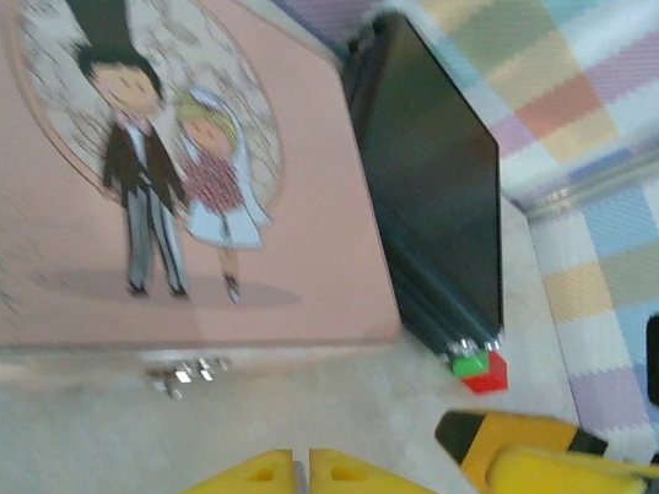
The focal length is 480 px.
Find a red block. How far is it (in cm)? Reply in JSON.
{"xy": [490, 383], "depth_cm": 45.8}
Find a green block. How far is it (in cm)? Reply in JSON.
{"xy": [470, 367], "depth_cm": 44.1}
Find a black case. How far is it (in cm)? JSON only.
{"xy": [430, 153], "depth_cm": 40.2}
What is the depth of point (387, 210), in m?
0.31
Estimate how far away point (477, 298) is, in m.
0.38
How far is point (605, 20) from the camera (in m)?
0.52
